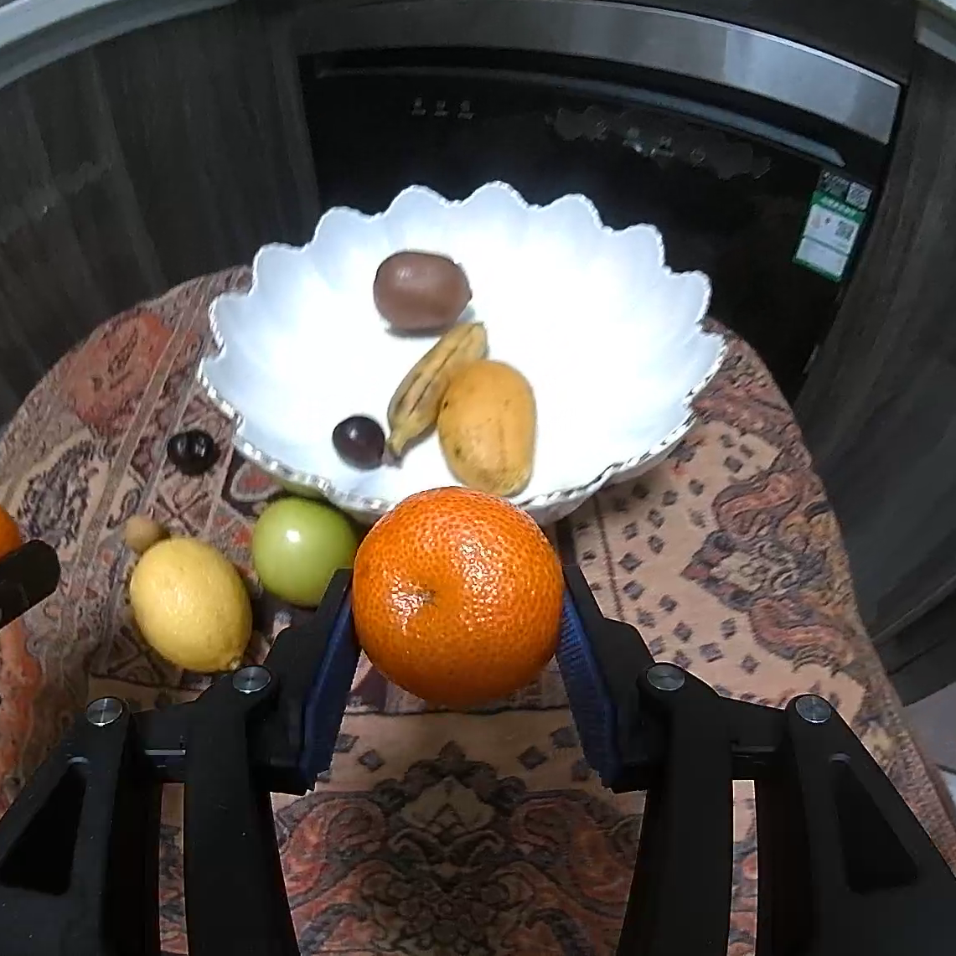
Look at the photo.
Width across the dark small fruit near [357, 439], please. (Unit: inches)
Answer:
1
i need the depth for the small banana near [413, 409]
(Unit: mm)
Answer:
265
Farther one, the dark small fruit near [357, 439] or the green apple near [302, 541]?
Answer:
dark small fruit
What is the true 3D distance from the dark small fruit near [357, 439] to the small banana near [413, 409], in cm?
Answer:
3
